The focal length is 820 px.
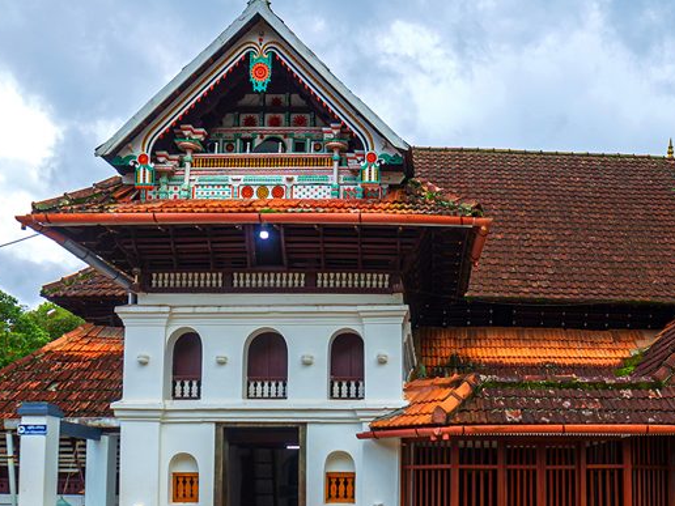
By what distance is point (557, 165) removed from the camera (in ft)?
67.4

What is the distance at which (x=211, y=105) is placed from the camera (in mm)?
14040

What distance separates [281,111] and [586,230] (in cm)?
746

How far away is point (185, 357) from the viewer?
546 inches

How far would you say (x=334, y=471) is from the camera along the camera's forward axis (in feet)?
42.6

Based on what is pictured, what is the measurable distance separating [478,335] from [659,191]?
23.7 ft

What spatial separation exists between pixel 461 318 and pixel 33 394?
8.76 meters

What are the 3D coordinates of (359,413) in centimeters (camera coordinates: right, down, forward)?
(36, 255, 1291)

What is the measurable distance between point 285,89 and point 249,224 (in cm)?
265

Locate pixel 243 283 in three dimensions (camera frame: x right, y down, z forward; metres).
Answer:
(-1.48, 0.51, 13.67)

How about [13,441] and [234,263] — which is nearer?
[234,263]

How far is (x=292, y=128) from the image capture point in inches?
554

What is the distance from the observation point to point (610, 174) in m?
20.2

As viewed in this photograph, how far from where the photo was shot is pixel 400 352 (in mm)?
13094

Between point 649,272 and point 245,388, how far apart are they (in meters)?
8.45

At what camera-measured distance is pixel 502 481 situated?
39.7ft

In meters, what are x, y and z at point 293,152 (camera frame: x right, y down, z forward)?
(-0.67, -1.65, 13.99)

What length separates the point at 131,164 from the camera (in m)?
14.2

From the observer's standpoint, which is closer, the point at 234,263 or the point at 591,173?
the point at 234,263

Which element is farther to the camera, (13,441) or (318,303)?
(13,441)

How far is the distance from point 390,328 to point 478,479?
9.03 ft
